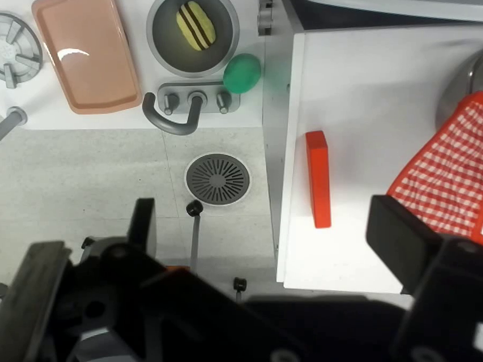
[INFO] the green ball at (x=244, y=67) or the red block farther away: green ball
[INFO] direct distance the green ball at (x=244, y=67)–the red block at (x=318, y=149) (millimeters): 367
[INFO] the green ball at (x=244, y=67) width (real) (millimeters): 60
